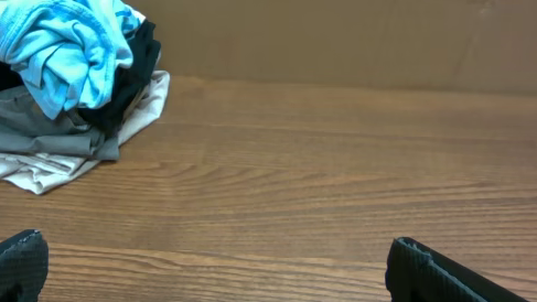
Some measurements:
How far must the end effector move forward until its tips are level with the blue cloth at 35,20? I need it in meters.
Looks like 0.259 meters.

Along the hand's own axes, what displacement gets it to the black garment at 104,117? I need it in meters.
It's 0.118 meters left, 0.082 meters down and 0.260 meters forward.

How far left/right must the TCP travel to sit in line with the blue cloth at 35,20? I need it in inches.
For the blue cloth at 35,20: 6.5 inches left.

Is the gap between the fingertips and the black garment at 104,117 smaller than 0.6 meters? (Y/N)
Y

